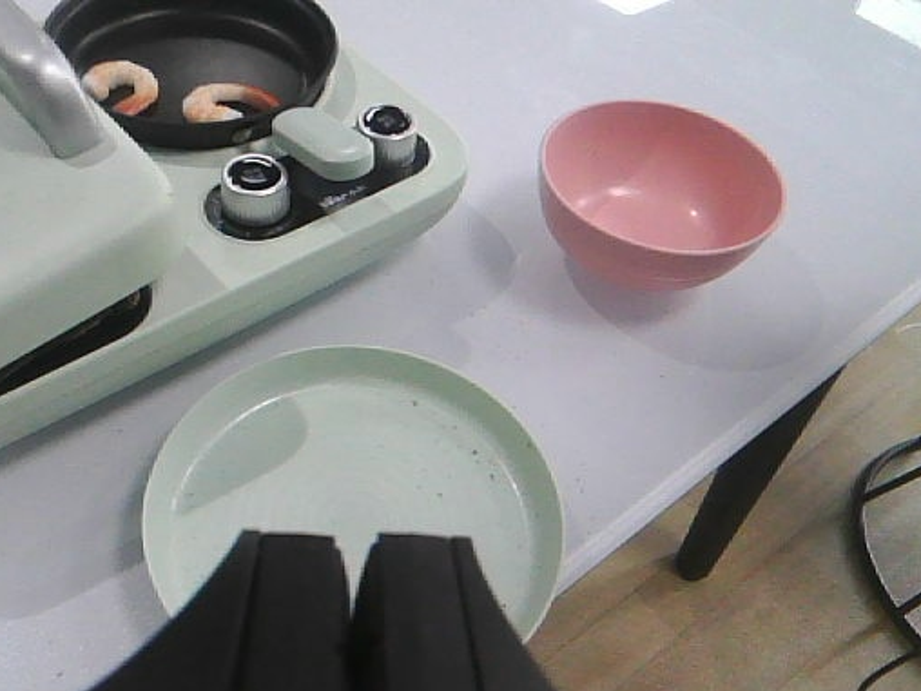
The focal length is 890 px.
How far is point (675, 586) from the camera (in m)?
1.289
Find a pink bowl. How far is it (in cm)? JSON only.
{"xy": [659, 198], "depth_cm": 55.0}
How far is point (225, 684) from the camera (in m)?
0.080
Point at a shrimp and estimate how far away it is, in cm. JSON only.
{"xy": [104, 77], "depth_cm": 50.3}
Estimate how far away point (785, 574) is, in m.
1.313
